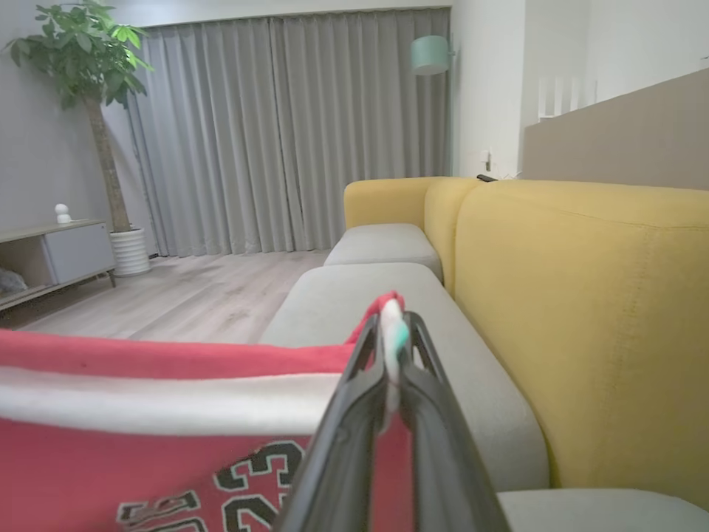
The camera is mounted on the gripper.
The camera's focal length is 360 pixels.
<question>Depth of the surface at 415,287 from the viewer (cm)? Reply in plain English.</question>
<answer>The distance from the camera to the surface at 415,287 is 115.7 cm.</answer>
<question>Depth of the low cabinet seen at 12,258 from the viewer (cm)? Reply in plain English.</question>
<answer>The distance from the camera to the low cabinet seen at 12,258 is 233.2 cm.</answer>
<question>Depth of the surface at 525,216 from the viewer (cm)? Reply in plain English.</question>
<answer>The distance from the camera to the surface at 525,216 is 75.4 cm.</answer>
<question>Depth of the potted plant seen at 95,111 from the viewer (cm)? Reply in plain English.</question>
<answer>The distance from the camera to the potted plant seen at 95,111 is 295.0 cm.</answer>
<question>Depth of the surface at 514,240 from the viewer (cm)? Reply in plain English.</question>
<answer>The distance from the camera to the surface at 514,240 is 77.0 cm.</answer>
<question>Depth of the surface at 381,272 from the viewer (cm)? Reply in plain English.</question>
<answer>The distance from the camera to the surface at 381,272 is 134.4 cm.</answer>
